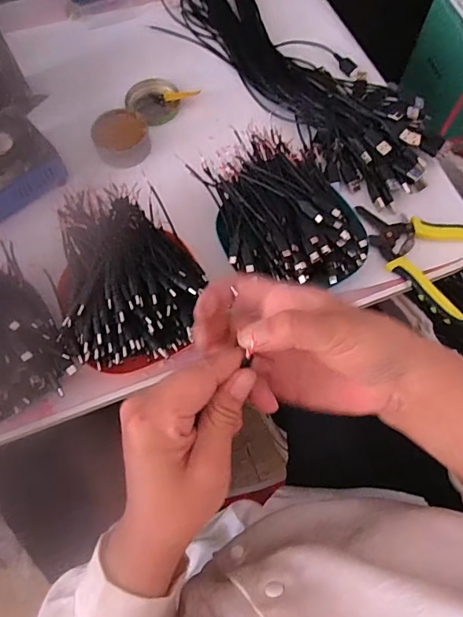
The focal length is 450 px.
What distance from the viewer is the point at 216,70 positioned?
0.586 m

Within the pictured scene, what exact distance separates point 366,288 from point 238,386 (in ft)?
0.840

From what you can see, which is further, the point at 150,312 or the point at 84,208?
the point at 84,208

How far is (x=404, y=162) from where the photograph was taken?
48.9cm

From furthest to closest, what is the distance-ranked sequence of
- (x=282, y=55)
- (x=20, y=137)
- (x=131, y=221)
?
(x=282, y=55), (x=20, y=137), (x=131, y=221)

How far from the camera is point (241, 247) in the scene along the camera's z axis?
1.398 ft

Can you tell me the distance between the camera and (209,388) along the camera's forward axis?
24.2 cm

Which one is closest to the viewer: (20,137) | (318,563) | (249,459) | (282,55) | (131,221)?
(318,563)

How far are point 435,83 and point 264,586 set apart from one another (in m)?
0.794

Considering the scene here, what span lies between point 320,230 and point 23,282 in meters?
0.285

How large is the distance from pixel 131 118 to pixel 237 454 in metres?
0.649

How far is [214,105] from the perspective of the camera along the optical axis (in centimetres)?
56.3

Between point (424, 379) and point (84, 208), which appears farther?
point (84, 208)

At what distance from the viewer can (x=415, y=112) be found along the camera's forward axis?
1.675 ft

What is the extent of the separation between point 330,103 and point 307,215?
0.183 metres

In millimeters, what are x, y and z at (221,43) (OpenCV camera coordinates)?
(-13, -349, 596)

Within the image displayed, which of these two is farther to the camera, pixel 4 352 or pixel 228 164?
pixel 228 164

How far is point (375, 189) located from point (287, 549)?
1.229 feet

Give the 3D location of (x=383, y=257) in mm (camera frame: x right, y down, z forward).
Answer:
(160, -54, 478)

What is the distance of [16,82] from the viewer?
545 mm

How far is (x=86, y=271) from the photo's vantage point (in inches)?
15.93

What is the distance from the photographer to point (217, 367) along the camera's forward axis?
0.246m

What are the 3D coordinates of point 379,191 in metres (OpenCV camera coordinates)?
(0.162, -0.128, 0.496)
